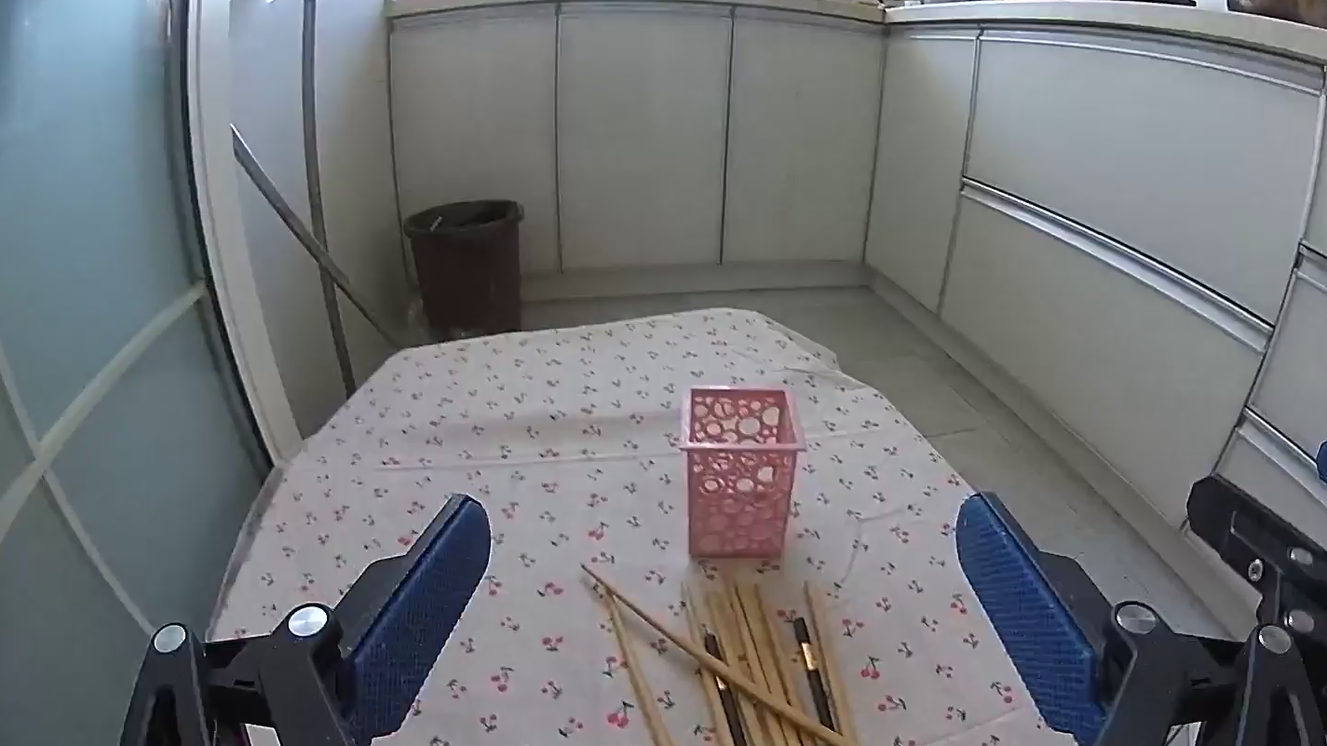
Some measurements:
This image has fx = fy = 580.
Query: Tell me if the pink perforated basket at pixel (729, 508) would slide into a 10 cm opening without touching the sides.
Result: Yes
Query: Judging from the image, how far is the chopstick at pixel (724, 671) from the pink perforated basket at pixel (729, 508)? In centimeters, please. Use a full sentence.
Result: The straight-line distance between the chopstick at pixel (724, 671) and the pink perforated basket at pixel (729, 508) is 11.2 cm.
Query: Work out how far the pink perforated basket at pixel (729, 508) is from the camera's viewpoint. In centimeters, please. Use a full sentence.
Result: The distance between the lens and the pink perforated basket at pixel (729, 508) is 37.4 cm.
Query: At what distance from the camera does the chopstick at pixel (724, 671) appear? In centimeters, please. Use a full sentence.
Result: The chopstick at pixel (724, 671) lies at roughly 29.7 cm from the camera.
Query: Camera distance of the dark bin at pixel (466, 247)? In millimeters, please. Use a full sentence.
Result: Looking through the camera, the dark bin at pixel (466, 247) is about 1016 mm away.
